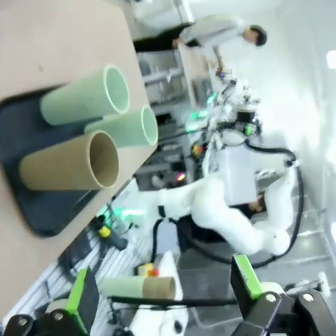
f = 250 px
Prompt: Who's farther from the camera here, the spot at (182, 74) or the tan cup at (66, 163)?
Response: the spot at (182, 74)

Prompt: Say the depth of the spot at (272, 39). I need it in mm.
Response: 4038 mm

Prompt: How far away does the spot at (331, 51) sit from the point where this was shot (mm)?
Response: 2538 mm

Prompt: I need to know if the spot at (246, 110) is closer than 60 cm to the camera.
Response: no

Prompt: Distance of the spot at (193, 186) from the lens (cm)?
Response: 95.2 cm

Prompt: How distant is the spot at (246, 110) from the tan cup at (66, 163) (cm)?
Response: 64.3 cm

